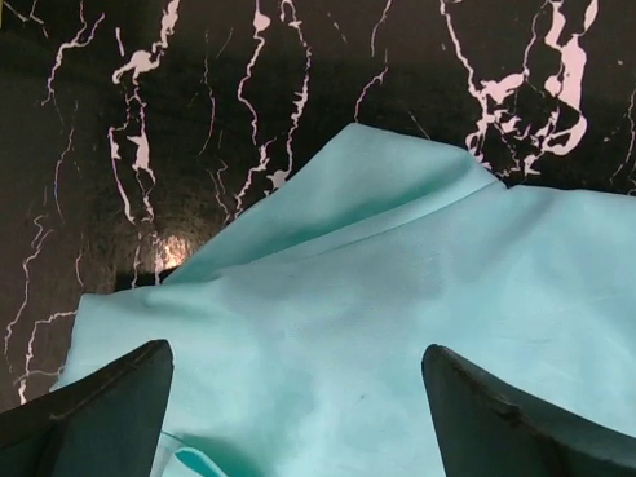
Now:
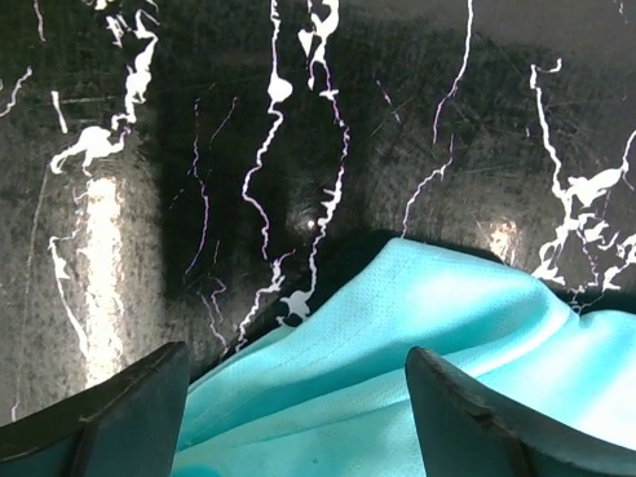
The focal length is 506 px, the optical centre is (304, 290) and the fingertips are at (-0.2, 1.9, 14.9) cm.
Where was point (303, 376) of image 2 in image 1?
[282, 233]
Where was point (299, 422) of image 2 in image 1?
[280, 260]
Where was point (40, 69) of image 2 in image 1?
[110, 13]
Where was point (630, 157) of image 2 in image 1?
[529, 64]
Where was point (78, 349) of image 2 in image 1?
[123, 213]
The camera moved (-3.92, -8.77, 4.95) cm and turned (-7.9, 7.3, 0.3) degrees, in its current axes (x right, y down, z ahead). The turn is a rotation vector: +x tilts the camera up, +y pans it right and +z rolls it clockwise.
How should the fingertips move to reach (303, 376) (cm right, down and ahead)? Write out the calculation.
In image 1: (282, 233)
Lens distortion: small
Without the rotation = (282, 233) rotated by (7.9, -7.3, -0.3) degrees = (215, 160)
Shift in y = 160 - 376 = -216 px
Pixels from centre = 160 - 290 = -130 px
Depth = (focal length × move down - pixels from centre × move ahead) / shift = (506 × (-8.77) - (-130) × 4.95) / (-216) = (-4437.62 - (-643.5)) / (-216) = -3794.12 / (-216) = 17.6 cm
Right of the camera = (x - centre x) × depth / focal length = (303 - 304) × 17.6 / 506 = 0.0 cm
Down from the camera = (y - centre y) × depth / focal length = (376 - 290) × 17.6 / 506 = 3.0 cm
From the fingertips = (right, down, depth) - fingertips = (0.0, 3.0, 17.6) - (-0.2, 1.9, 14.9) = (0.2, 1.1, 2.7) cm
Between the fingers? no
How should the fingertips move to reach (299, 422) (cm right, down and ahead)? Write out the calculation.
In image 1: (280, 260)
Lens distortion: small
Without the rotation = (280, 260) rotated by (7.9, -7.3, -0.3) degrees = (213, 188)
Shift in y = 188 - 422 = -234 px
Pixels from centre = 188 - 290 = -102 px
Depth = (focal length × move down - pixels from centre × move ahead) / shift = (506 × (-8.77) - (-102) × 4.95) / (-234) = (-4437.62 - (-504.9)) / (-234) = -3932.72 / (-234) = 16.8 cm
Right of the camera = (x - centre x) × depth / focal length = (299 - 304) × 16.8 / 506 = -0.2 cm
Down from the camera = (y - centre y) × depth / focal length = (422 - 290) × 16.8 / 506 = 4.4 cm
From the fingertips = (right, down, depth) - fingertips = (-0.2, 4.4, 16.8) - (-0.2, 1.9, 14.9) = (0.0, 2.5, 1.9) cm
Between the fingers? no
